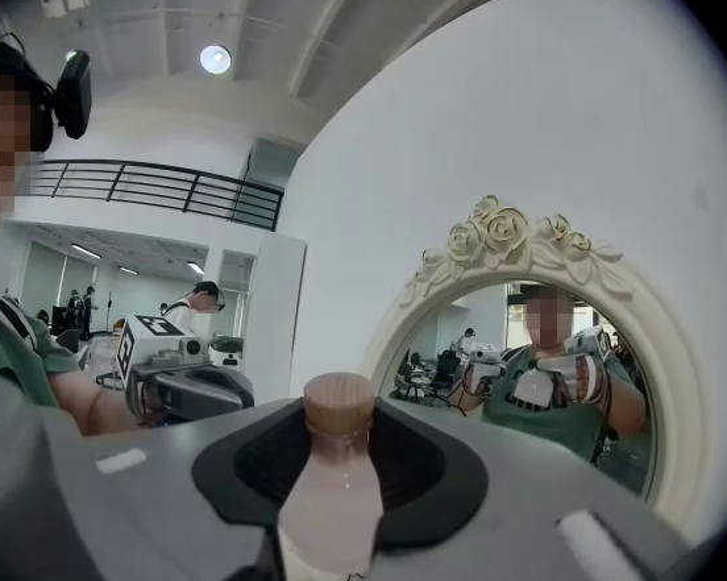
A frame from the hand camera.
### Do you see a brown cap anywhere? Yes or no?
yes

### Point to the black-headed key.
There isn't a black-headed key in this view.

